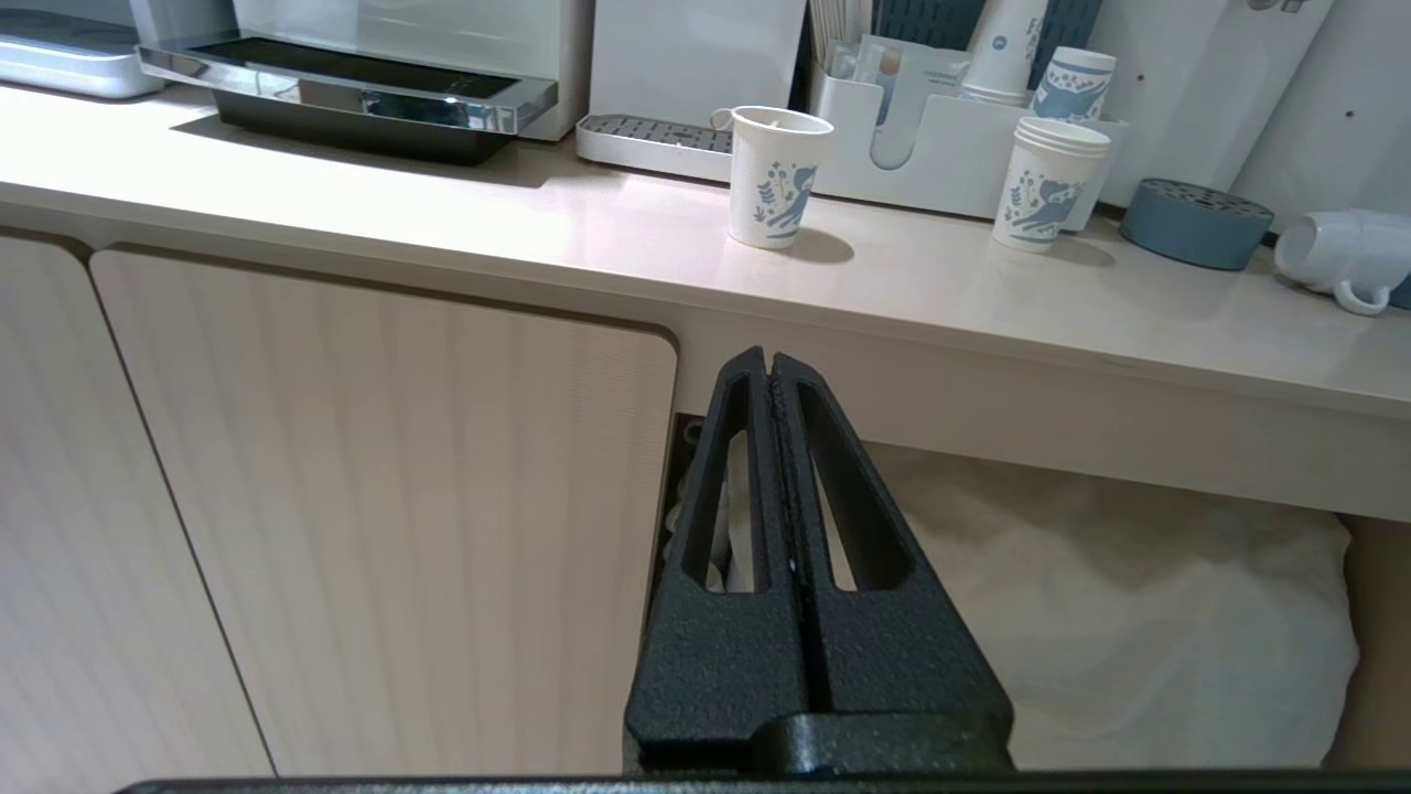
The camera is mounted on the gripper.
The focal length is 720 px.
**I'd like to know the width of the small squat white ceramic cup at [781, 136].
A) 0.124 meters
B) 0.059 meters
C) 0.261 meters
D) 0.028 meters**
B

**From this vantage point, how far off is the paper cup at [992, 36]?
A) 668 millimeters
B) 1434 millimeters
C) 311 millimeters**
A

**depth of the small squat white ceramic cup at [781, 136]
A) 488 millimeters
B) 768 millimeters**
A

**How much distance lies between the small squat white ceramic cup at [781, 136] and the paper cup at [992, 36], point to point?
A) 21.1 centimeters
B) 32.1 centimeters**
B

